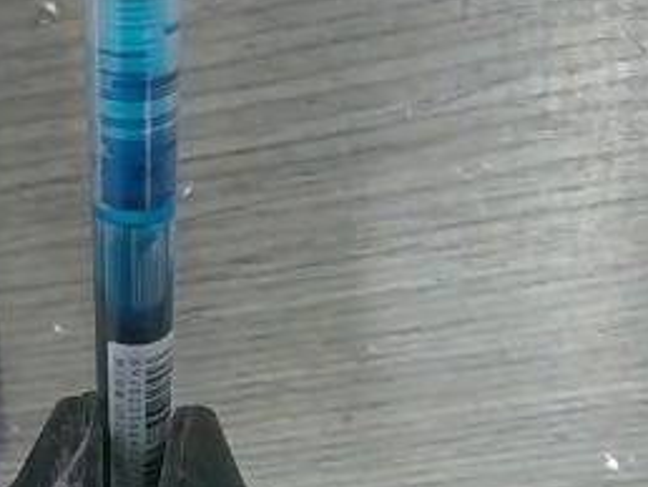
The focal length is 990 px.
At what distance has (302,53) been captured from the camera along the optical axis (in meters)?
0.153

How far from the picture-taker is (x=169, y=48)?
108 mm

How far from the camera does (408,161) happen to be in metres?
0.160

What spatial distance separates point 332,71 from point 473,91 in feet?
0.071

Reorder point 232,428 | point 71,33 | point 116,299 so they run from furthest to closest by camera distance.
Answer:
point 232,428
point 71,33
point 116,299

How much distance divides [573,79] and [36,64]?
0.081m

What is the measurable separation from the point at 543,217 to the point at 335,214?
0.033 m

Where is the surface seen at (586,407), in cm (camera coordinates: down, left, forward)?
(2.8, -4.4, 17.6)

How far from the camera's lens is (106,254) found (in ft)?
0.372

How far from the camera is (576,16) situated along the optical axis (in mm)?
155

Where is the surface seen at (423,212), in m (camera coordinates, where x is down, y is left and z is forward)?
(-0.005, -0.015, 0.162)

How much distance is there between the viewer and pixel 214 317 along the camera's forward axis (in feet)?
0.540

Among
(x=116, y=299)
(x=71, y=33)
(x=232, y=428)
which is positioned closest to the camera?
(x=116, y=299)

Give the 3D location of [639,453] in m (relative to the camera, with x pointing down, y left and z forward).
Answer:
(0.036, -0.053, 0.180)

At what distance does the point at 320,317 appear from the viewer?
0.166 metres

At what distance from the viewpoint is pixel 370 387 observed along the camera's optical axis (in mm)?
171

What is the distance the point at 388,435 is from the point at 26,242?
0.232 feet

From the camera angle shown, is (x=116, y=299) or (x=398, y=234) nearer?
(x=116, y=299)

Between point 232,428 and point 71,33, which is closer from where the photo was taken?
point 71,33

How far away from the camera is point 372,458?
176 millimetres

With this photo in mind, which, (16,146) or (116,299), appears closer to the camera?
(116,299)

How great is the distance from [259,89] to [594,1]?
0.050m
